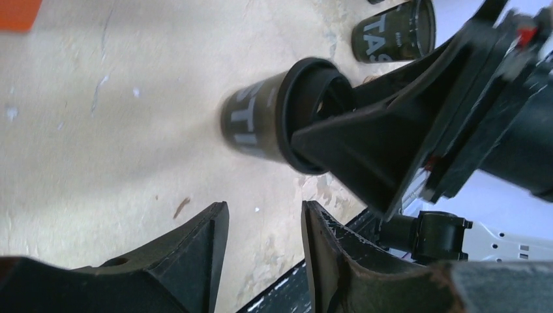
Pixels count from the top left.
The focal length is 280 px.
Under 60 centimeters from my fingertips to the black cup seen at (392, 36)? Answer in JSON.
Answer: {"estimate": true}
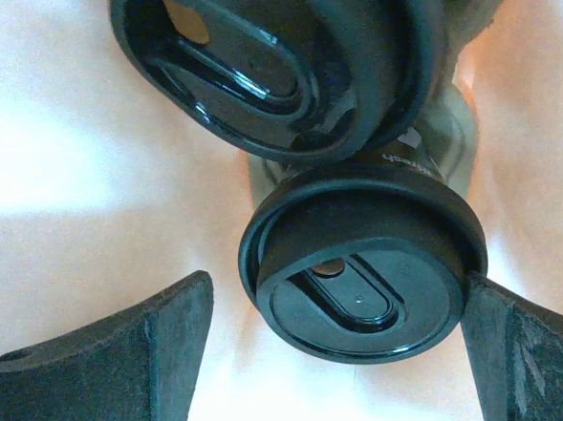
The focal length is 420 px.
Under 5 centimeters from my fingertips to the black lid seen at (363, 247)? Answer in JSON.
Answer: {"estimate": true}
